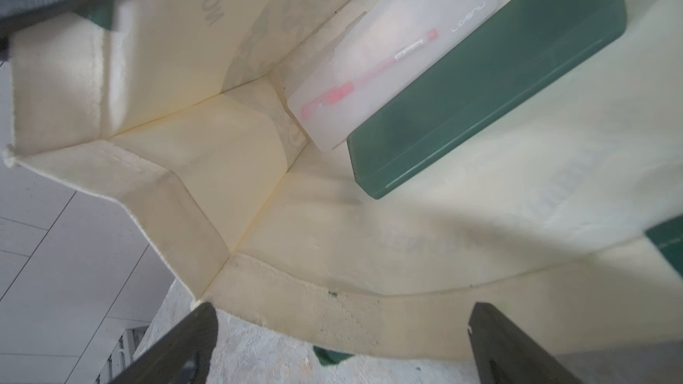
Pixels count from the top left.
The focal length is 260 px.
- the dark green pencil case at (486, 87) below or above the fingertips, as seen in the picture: Above.
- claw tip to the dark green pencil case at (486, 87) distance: 15.4 cm.
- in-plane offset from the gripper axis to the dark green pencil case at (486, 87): 9.2 cm to the right, then 5.2 cm up.
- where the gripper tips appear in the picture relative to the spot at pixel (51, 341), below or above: Above.
